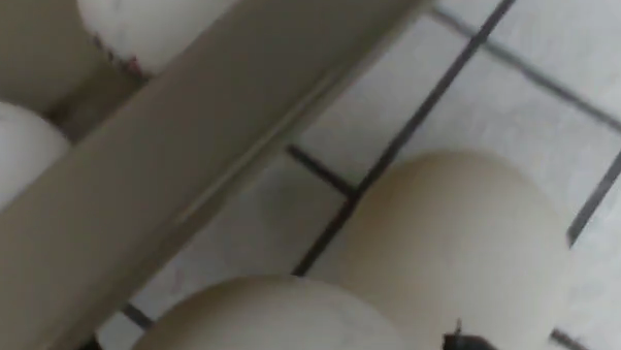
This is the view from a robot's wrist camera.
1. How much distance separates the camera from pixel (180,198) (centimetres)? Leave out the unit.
8.5
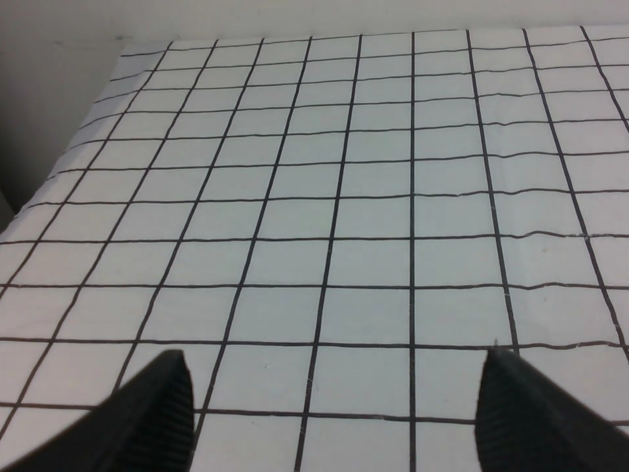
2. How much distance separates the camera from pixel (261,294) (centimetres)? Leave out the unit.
33.5
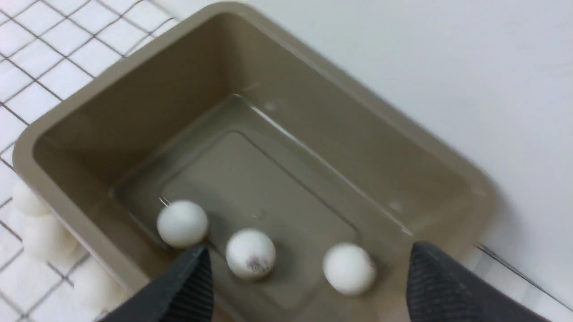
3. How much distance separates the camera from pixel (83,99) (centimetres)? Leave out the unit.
27.5
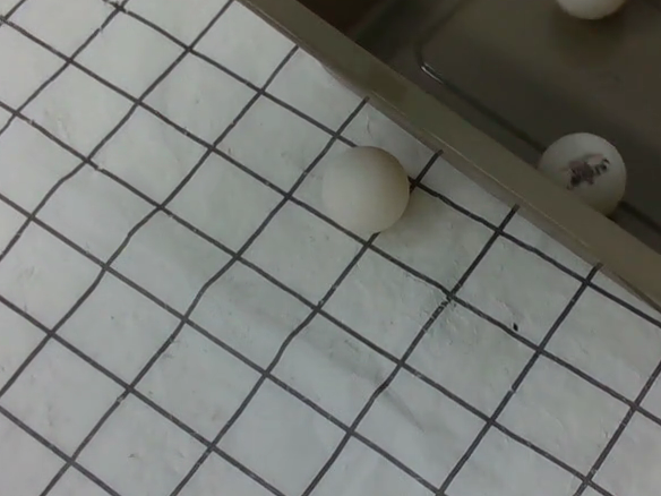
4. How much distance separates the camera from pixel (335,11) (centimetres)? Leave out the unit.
52.4
